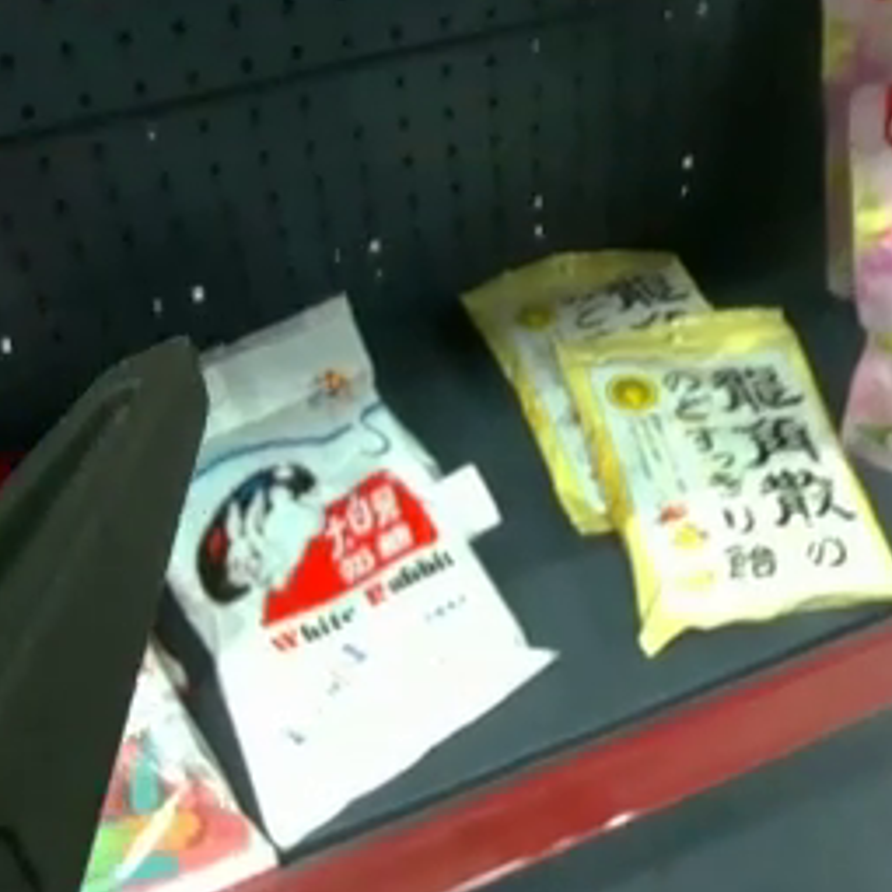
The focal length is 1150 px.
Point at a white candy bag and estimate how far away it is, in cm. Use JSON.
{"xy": [327, 575], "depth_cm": 49.3}
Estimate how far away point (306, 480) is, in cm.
51.8
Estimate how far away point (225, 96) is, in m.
0.53
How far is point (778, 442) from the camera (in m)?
0.57
